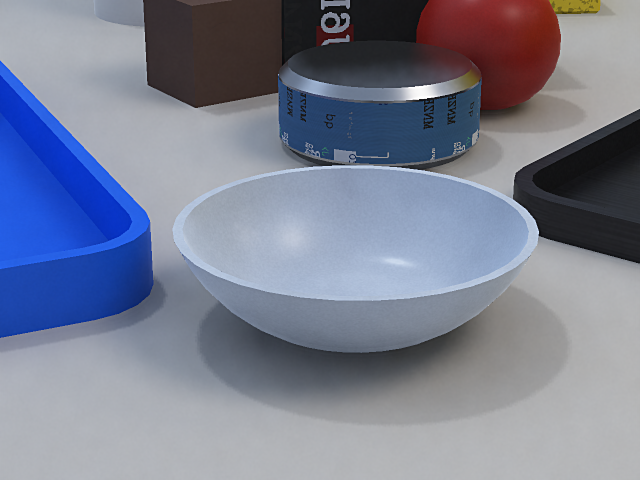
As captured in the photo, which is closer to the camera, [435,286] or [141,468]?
[141,468]

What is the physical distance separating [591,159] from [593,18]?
28.1cm

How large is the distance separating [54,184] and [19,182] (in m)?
0.014

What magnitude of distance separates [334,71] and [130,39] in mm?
228

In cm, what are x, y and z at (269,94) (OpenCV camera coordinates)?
(-2.4, -7.0, 65.6)

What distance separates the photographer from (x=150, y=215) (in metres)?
0.507

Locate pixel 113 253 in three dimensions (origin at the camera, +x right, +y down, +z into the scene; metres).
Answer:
(-0.063, 0.004, 0.421)

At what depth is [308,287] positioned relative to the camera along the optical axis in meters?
0.437

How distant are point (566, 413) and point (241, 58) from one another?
318 millimetres

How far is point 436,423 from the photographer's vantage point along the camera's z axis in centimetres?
36.5

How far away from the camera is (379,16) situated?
0.653m

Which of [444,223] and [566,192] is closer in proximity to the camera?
[444,223]

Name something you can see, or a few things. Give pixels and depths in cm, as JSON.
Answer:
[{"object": "can", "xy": [379, 104], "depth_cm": 53.6}]

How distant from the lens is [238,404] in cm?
37.5

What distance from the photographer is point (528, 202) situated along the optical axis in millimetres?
488

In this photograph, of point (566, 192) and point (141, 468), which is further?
point (566, 192)

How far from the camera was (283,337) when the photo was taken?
39.3cm

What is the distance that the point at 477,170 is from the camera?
1.816 feet
